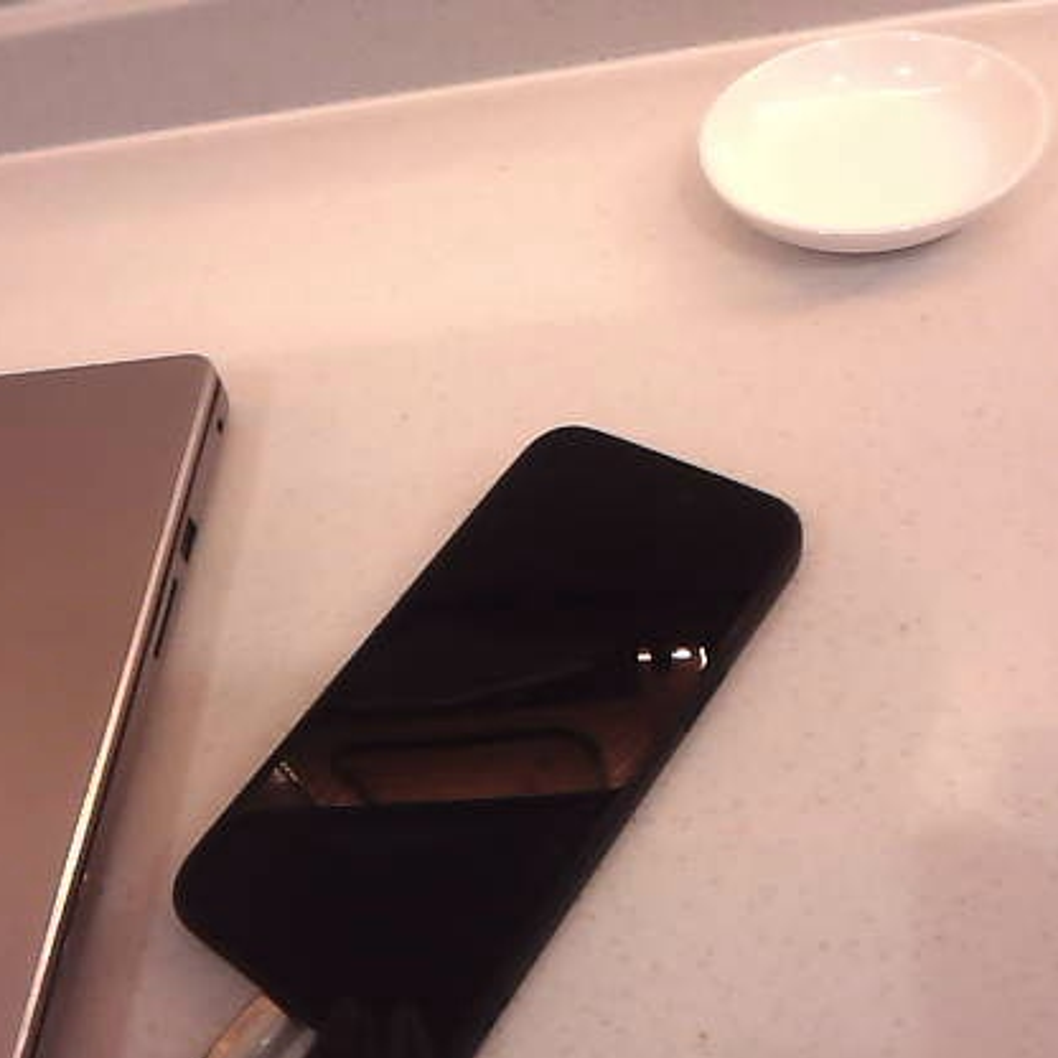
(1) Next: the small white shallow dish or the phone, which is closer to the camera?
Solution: Of the phone and the small white shallow dish, the one nearer the lens is the phone.
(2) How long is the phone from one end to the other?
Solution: Measured along its longest side, the phone is about 16.3 cm.
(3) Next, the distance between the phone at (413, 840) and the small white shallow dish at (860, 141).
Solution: The actual distance between the phone at (413, 840) and the small white shallow dish at (860, 141) is close to 27.0 cm.
